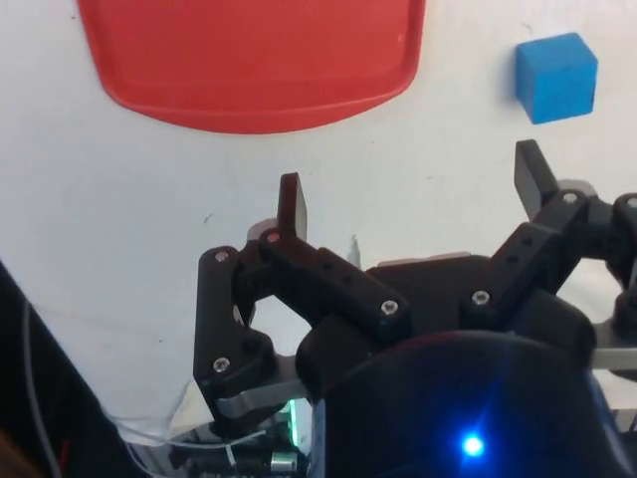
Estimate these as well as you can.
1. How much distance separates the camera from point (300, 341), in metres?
0.759 m
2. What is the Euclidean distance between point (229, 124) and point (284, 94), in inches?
2.1 in
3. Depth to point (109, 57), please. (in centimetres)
48.7 cm
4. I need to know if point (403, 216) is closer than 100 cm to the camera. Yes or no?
yes
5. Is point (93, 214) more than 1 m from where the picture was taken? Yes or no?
no
